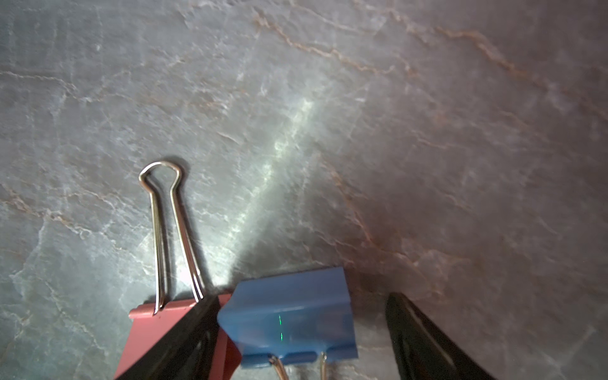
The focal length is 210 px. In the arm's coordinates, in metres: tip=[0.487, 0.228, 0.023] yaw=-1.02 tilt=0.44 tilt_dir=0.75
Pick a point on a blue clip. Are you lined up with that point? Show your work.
Blue clip: pixel (290, 315)
Going straight down, the gripper lands at: (301, 309)
Gap right in the image ≈ -0.003 m
Gap up in the image ≈ 0.005 m (measured in the arm's xy plane; from this camera angle, the point appears below the landing spot)
Image right, in the arm's axes = (cos(yaw), sin(yaw)) = (cos(-1.02), sin(-1.02)) = (0.523, -0.852)
Image up, in the arm's axes = (-sin(yaw), cos(yaw)) = (0.852, 0.523)
Move = gap right × image right + gap up × image up = -0.003 × (0.523, -0.852) + 0.005 × (0.852, 0.523) = (0.003, 0.005) m
Goal = tip + move = (0.487, 0.228) + (0.003, 0.005) = (0.490, 0.233) m
Length of the move = √(0.003² + 0.005²) = 0.006 m
Lined up (within 0.02 m)? 0.006 < 0.02, so yes
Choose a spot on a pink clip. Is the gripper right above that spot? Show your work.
Pink clip: pixel (154, 329)
Going straight down, the gripper lands at: (301, 309)
Gap right in the image ≈ -0.069 m
Gap up in the image ≈ -0.014 m
Image right, in the arm's axes = (cos(yaw), sin(yaw)) = (cos(-1.02), sin(-1.02)) = (0.523, -0.852)
Image up, in the arm's axes = (-sin(yaw), cos(yaw)) = (0.852, 0.523)
Move = gap right × image right + gap up × image up = -0.069 × (0.523, -0.852) + (-0.014) × (0.852, 0.523) = (-0.048, 0.051) m
Goal = tip + move = (0.487, 0.228) + (-0.048, 0.051) = (0.439, 0.279) m
Length of the move = √((-0.048)² + 0.051²) = 0.070 m
Lined up (within 0.02 m)? 0.070 ≥ 0.02, so no
